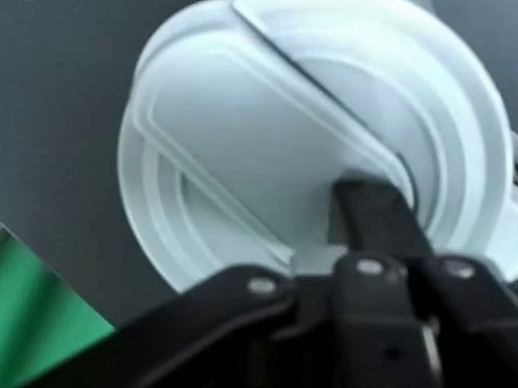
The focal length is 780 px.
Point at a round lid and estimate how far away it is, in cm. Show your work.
Position in the image: (308, 86)
Edge pixels: (119, 148), (501, 102)
Span in the image = sqrt((501 - 119)^2 + (148 - 102)^2) = 385 px
Physical span ≈ 8.6 cm
Depth = focal length * physical span / span in the image = 780 * 8.6 / 385 = 17.4 cm
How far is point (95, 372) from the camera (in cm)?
9.9
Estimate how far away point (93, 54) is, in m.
0.419
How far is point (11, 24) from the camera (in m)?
0.416
